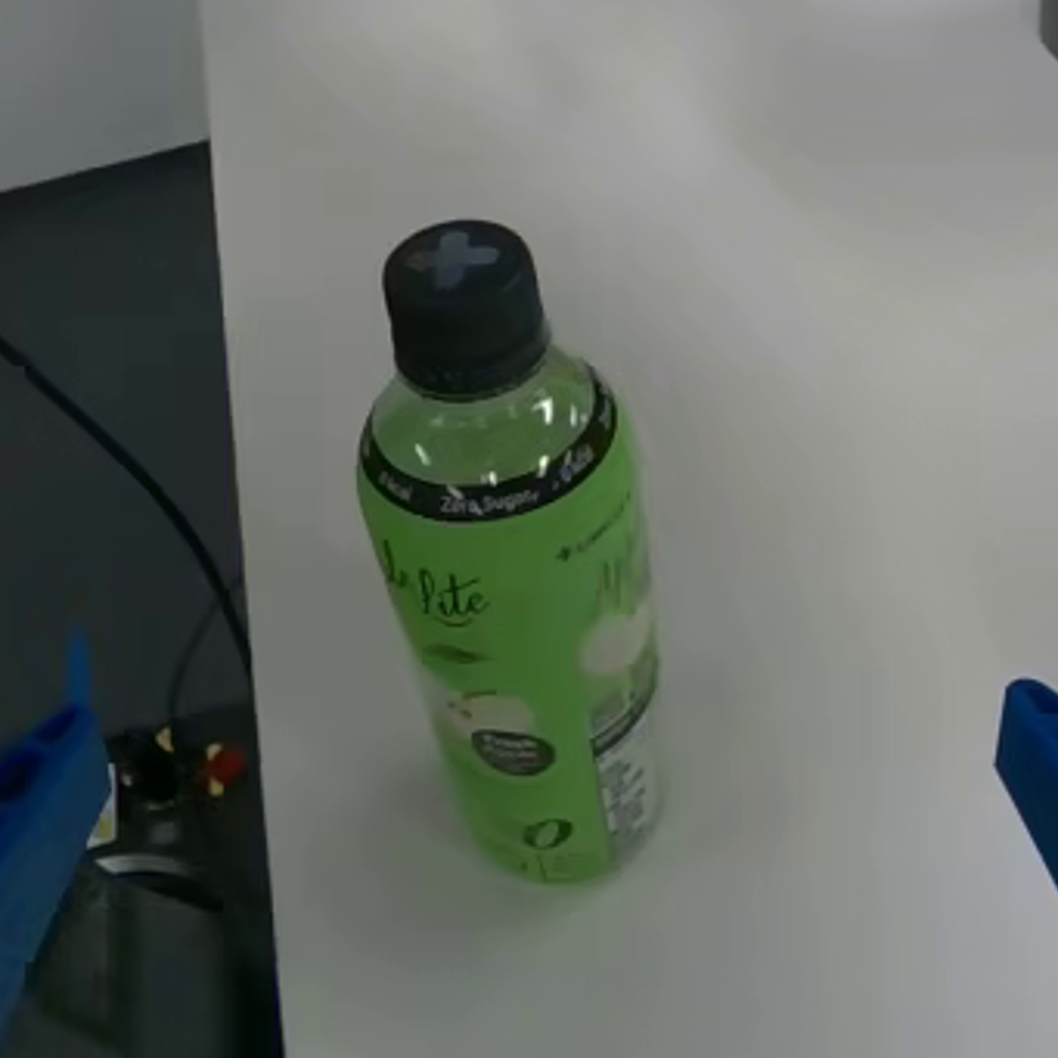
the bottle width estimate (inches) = 2.3
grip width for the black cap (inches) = 1.1
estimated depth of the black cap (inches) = 8.9
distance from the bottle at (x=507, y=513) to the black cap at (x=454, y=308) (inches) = 1.8
